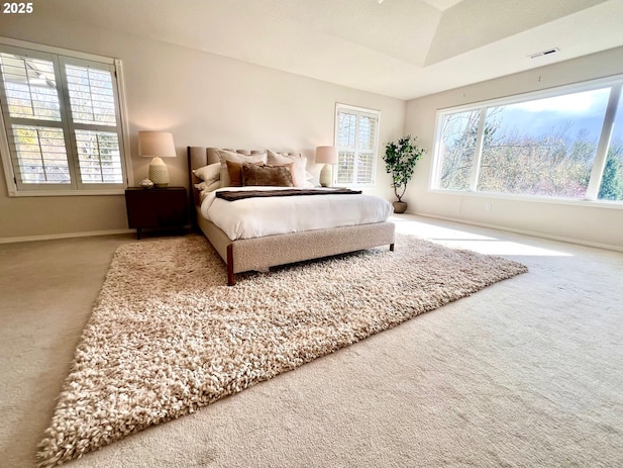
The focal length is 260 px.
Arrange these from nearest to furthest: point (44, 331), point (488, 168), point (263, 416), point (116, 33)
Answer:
point (263, 416) → point (44, 331) → point (116, 33) → point (488, 168)

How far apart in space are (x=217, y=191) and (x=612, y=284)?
11.8ft

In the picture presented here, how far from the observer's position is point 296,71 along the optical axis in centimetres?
415

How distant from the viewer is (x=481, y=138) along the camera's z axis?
15.1ft

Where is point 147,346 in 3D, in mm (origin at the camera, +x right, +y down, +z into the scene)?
(-784, 537, 1254)

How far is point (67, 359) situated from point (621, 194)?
547cm

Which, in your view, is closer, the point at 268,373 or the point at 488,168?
the point at 268,373

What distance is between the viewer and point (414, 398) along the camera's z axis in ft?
3.45

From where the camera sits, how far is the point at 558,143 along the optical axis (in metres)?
3.77

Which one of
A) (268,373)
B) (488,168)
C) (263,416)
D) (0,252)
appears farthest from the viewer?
(488,168)

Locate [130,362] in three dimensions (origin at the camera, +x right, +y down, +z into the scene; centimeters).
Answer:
(-79, 56, 114)

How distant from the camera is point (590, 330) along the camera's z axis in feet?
5.14

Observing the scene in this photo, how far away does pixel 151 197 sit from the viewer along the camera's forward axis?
3.14 meters

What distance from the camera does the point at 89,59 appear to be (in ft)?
9.89

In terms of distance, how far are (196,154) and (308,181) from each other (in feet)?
5.64

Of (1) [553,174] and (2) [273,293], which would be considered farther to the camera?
(1) [553,174]

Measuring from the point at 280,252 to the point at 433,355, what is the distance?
1.27m

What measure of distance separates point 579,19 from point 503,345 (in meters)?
3.38

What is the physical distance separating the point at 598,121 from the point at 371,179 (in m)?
3.28

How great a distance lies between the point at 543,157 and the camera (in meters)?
3.94

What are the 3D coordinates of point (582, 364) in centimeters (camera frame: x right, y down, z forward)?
(131, 63, 128)

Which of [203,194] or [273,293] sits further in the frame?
[203,194]

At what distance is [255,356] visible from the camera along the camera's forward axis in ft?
3.96
